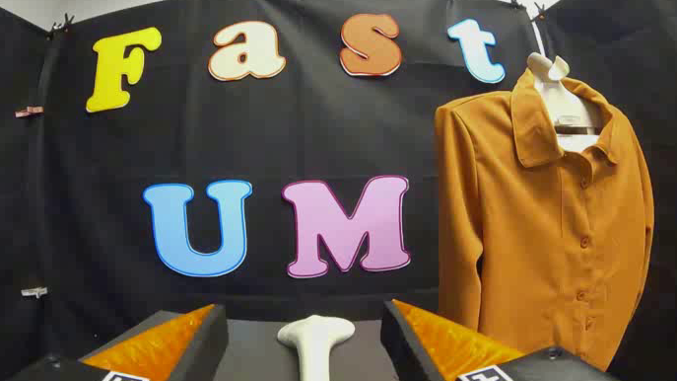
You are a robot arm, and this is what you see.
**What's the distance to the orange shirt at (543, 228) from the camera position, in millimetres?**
369 mm.

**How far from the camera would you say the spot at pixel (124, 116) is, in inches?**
33.3 in.

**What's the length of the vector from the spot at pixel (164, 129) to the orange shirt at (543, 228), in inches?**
38.8 in.

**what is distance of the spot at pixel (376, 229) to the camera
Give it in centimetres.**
92.9 cm.

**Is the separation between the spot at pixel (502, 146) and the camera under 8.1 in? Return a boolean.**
False

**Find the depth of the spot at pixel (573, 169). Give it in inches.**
14.5 in.

